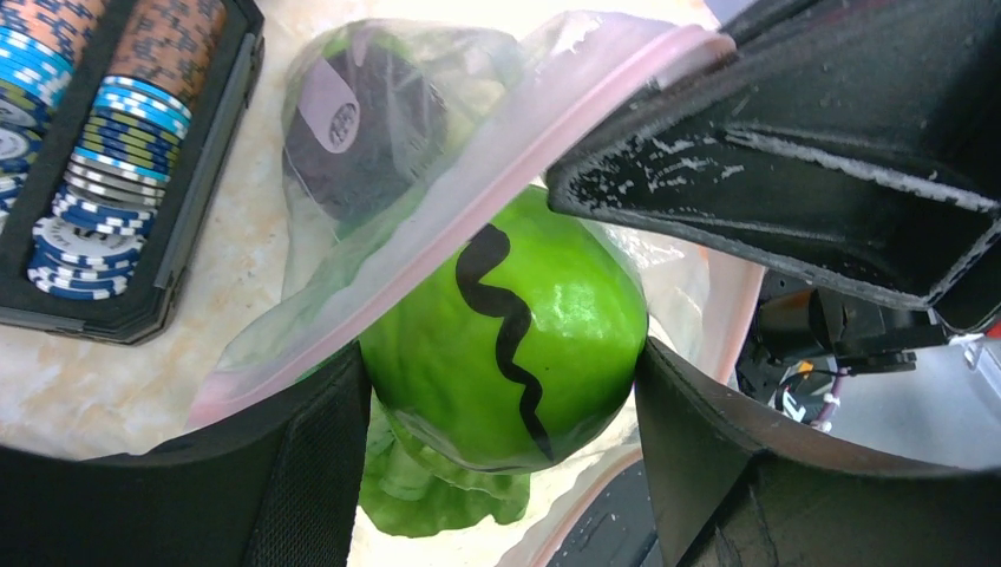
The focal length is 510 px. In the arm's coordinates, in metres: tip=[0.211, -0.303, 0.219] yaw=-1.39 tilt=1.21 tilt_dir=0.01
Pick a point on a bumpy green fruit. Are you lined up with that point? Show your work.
Bumpy green fruit: pixel (502, 351)
Where the gripper would land if lowered vertically: (508, 349)
Error right in the image: about -0.018 m
Error up in the image: about -0.008 m
Image right, in the arm's axes = (cos(yaw), sin(yaw)) = (cos(-1.39), sin(-1.39)) = (0.180, -0.984)
Image up, in the arm's axes = (-sin(yaw), cos(yaw)) = (0.984, 0.180)
Move = error right * image right + error up * image up = -0.018 * (0.180, -0.984) + (-0.008) * (0.984, 0.180) = (-0.011, 0.016) m
Target = tip + move = (0.211, -0.303) + (-0.011, 0.016) = (0.200, -0.287) m
Length of the move = sqrt((-0.011)^2 + 0.016^2) = 0.019 m
Lined up (within 0.02 m)? 0.019 < 0.02, so yes
